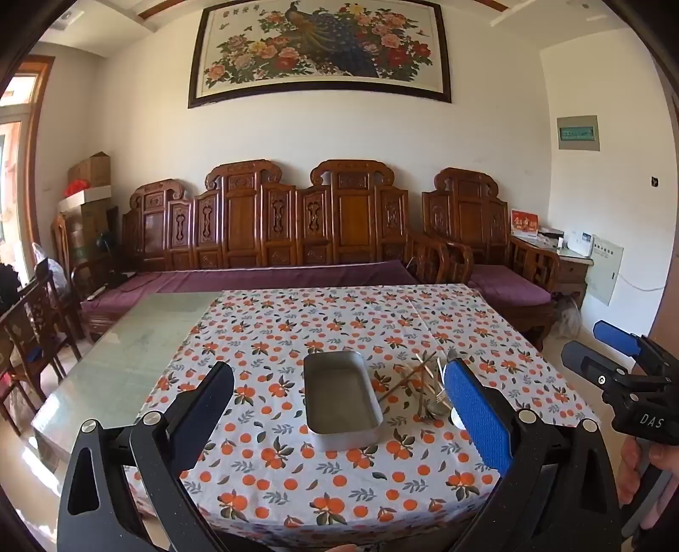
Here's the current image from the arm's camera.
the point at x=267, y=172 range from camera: 4.9 feet
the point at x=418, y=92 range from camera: 4.3 feet
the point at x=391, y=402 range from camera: 1.5 feet
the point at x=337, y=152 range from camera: 4.9 feet
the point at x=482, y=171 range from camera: 5.1 feet
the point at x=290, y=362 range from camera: 1.9 feet
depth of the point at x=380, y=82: 4.2 feet
